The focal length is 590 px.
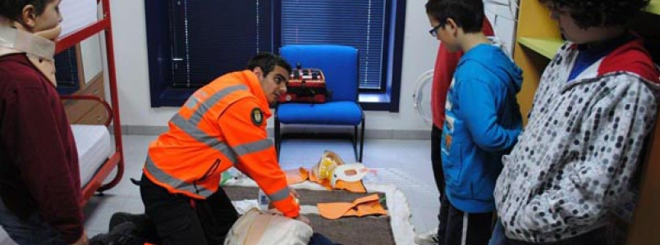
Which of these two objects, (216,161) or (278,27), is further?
(278,27)

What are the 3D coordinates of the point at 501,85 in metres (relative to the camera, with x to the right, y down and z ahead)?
(0.52, -0.11, 1.80)

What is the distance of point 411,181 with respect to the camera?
146 inches

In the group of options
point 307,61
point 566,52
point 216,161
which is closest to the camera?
point 566,52

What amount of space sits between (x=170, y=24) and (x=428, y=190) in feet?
7.53

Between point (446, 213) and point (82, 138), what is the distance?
1.82 m

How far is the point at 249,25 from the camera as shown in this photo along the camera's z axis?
14.5 ft

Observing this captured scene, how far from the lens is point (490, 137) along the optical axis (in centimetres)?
171

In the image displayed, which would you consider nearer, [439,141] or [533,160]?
[533,160]

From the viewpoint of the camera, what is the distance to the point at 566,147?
4.29 feet

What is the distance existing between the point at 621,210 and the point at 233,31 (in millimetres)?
3401

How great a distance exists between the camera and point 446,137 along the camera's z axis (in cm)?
195

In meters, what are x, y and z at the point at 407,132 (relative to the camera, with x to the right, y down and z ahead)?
(0.60, 0.08, 4.54)

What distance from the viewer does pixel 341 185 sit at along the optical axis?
3507 mm

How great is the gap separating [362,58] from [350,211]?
68.6 inches

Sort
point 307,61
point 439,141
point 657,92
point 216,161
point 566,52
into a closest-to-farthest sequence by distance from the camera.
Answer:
point 657,92, point 566,52, point 216,161, point 439,141, point 307,61

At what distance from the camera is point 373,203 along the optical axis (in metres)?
3.28

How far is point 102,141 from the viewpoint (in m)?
2.96

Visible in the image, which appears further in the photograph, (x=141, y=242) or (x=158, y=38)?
(x=158, y=38)

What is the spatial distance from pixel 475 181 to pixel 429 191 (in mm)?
1672

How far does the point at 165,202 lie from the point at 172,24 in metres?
2.59

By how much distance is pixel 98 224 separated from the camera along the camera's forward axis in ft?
9.90

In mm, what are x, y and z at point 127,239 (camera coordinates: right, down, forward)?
(-802, 465, 2307)
